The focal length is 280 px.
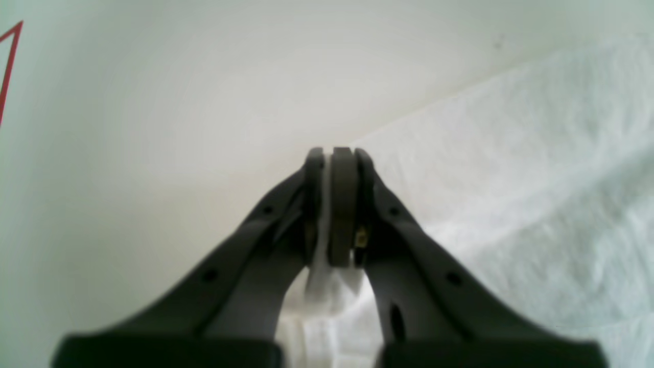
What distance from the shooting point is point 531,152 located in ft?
0.55

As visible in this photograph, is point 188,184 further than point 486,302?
Yes

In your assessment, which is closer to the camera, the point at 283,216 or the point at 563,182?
the point at 283,216

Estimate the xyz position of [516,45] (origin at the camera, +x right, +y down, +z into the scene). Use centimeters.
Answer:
(12.5, -9.6, 18.6)

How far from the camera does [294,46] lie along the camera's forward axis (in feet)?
0.70

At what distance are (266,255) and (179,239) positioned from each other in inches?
5.65

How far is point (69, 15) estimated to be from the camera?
0.24 meters

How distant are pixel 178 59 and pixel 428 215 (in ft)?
0.74

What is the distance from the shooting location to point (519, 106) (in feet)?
0.58

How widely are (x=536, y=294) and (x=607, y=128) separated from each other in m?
0.11

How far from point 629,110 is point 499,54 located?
83 millimetres

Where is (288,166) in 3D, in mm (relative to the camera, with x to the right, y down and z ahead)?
(-30, -14, 192)

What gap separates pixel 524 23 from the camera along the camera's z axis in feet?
0.62

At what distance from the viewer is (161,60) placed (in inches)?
8.82

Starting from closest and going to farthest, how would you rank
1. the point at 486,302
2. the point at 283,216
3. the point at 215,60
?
the point at 486,302 → the point at 283,216 → the point at 215,60

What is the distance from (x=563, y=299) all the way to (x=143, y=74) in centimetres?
32.8

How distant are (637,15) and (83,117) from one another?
412mm

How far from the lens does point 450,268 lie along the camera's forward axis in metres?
0.07

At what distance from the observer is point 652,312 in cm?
14.6

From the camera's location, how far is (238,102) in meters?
0.21

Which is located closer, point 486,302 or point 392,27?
point 486,302

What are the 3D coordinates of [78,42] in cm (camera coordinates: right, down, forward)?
(-22.0, -12.5, 23.5)

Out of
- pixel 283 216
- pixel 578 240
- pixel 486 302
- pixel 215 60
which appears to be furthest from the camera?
pixel 215 60
